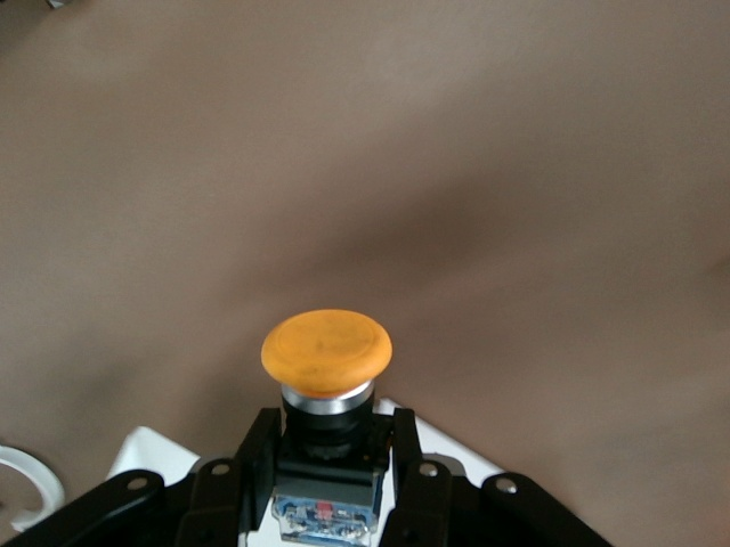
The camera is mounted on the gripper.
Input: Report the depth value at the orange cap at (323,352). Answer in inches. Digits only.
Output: 5
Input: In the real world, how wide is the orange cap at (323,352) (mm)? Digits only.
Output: 38
